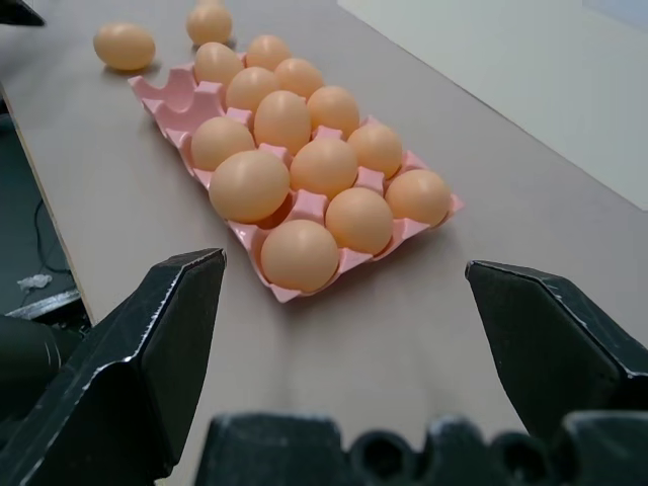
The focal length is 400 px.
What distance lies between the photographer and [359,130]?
0.277 metres

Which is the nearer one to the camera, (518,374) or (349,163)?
(518,374)

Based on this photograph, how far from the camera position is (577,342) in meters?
0.064

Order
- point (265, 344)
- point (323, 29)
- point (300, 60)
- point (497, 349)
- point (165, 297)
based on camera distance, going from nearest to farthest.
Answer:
point (165, 297), point (497, 349), point (265, 344), point (300, 60), point (323, 29)

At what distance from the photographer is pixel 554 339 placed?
0.228 ft

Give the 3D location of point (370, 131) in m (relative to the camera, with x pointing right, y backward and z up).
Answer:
(0.035, -0.272, 0.076)

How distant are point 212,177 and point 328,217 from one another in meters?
0.070

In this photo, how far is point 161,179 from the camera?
0.285m

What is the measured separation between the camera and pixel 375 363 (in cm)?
20.5

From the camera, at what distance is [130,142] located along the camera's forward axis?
0.308m

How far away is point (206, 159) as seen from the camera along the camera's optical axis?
0.245m

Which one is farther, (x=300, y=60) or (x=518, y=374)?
(x=300, y=60)

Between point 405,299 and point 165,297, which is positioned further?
point 405,299

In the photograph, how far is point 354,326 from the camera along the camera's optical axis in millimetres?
220

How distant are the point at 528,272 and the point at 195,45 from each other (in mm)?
433

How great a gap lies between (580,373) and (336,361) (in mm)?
150

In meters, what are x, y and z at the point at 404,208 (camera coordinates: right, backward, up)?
(0.053, -0.246, 0.021)

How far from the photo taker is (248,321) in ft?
0.711

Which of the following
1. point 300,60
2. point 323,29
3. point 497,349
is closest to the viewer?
point 497,349

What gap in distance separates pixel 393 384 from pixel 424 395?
0.62 inches

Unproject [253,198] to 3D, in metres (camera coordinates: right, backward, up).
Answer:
(-0.036, -0.221, 0.024)

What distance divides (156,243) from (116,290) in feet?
0.126
